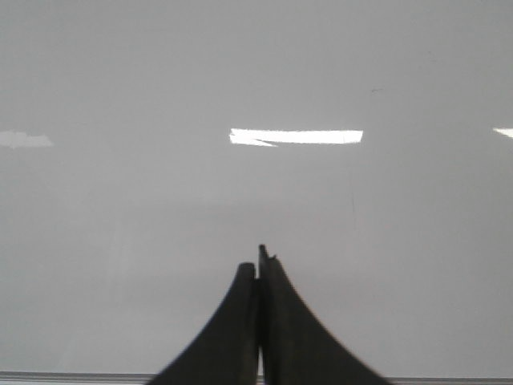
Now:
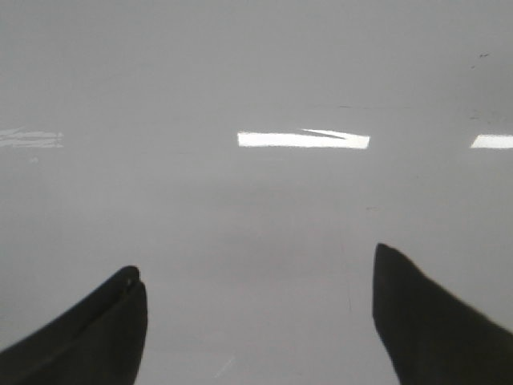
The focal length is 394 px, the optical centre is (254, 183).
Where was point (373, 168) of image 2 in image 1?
[378, 42]
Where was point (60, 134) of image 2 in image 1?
[15, 13]
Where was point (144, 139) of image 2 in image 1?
[112, 16]
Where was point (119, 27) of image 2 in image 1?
out of view
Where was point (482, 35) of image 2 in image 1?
out of view
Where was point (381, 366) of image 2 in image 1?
[390, 269]
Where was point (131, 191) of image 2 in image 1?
[97, 77]
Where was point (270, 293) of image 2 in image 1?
[260, 190]
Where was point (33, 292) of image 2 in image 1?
out of view
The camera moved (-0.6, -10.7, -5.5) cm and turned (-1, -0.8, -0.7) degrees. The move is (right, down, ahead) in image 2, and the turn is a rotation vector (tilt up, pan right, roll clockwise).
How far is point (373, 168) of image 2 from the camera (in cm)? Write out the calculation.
In image 1: (378, 42)
Lens distortion: small
Without the rotation = (378, 42) rotated by (1, 0.8, 0.7) degrees = (387, 35)
Parallax in y = 35 − 168 = -133 px
Pixels from centre = 35 − 183 = -148 px
Depth = (focal length × move down − pixels from centre × move ahead) ÷ parallax = (394 × (-10.7) − (-148) × (-5.5)) ÷ (-133) = (-4215.8 − 814) ÷ (-133) = -5029.8 ÷ (-133) = 37.8 cm
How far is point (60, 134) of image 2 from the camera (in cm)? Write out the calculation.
In image 1: (15, 13)
Lens distortion: small
Without the rotation = (15, 13) rotated by (1, 0.8, 0.7) degrees = (23, 3)
Parallax in y = 3 − 134 = -131 px
Pixels from centre = 3 − 183 = -180 px
Depth = (focal length × move down − pixels from centre × move ahead) ÷ parallax = (394 × (-10.7) − (-180) × (-5.5)) ÷ (-131) = (-4215.8 − 990) ÷ (-131) = -5205.8 ÷ (-131) = 39.7 cm
